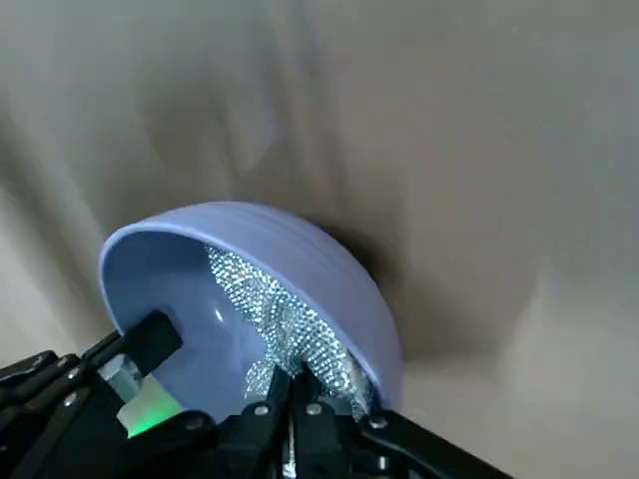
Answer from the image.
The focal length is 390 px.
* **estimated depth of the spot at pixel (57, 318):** 40 cm
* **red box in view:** N
